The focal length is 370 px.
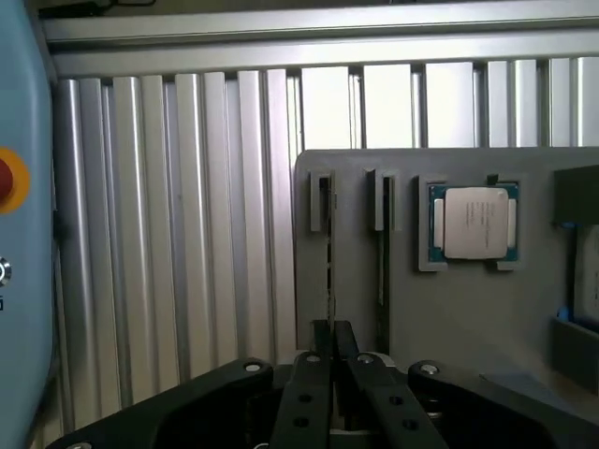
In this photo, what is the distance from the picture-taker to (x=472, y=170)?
228mm

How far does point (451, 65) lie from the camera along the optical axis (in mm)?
235

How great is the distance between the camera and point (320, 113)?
9.31 inches

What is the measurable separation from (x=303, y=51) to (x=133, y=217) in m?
0.15

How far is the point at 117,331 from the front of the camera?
0.796 feet

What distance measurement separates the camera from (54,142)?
0.783ft

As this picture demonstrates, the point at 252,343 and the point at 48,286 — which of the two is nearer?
the point at 48,286

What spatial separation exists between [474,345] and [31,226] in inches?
10.64

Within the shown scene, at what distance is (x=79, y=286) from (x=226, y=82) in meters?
0.17

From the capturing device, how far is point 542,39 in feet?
0.77

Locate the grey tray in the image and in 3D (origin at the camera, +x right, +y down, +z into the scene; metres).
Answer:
(468, 317), at (0.107, 0.056, 0.231)

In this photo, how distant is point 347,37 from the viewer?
24.0 centimetres

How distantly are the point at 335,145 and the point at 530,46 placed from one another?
0.14 m

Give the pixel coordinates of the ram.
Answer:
(328, 244)

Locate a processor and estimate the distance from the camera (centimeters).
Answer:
(473, 221), 21.5 centimeters

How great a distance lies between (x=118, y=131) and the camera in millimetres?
239

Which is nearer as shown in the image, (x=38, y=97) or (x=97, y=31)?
(x=38, y=97)

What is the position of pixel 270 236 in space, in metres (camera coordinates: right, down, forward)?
(-0.018, 0.005, 0.240)

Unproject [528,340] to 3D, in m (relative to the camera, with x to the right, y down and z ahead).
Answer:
(0.146, 0.071, 0.231)
